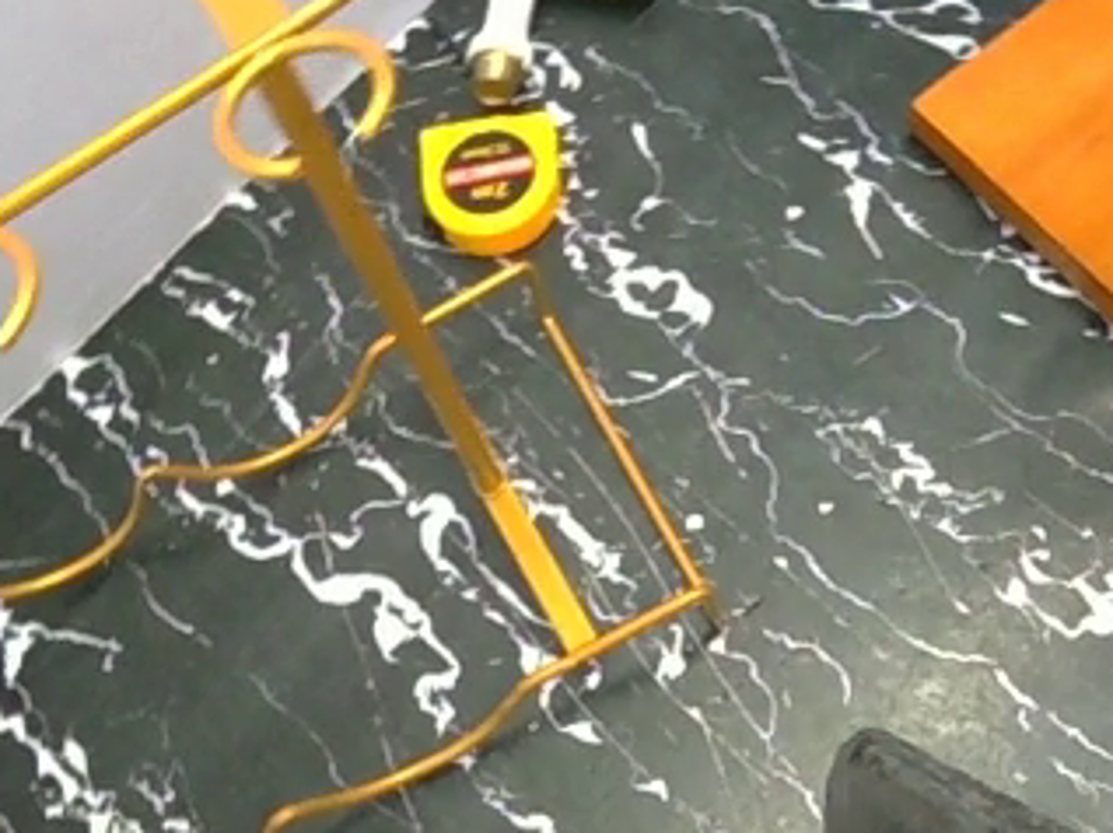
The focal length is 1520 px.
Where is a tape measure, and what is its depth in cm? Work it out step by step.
Location: (491, 155)
Edge pixels: (424, 196), (562, 175)
Size in the image = sqrt((562 - 424)**2 + (196 - 175)**2) = 140 px
Actual size ~ 5.8 cm
Distance = focal length * actual size / size in the image = 1520 * 5.8 / 140 = 63.0 cm
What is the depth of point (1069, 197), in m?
0.562
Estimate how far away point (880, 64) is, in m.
0.619
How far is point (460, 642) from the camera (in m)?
0.589
